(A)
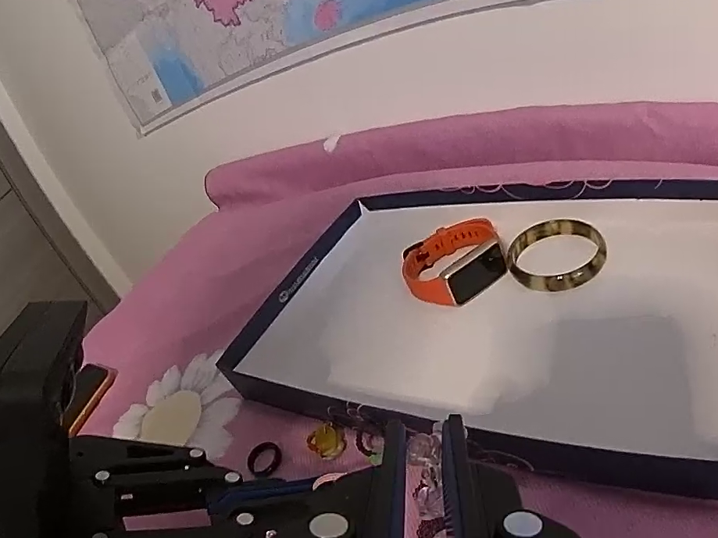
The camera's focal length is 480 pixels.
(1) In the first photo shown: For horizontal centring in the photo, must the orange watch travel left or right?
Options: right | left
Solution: left
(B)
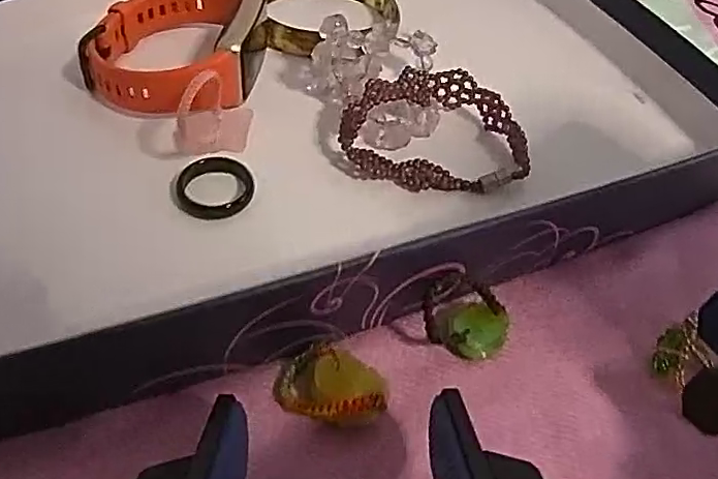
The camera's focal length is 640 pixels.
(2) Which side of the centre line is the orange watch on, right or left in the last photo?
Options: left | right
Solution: left
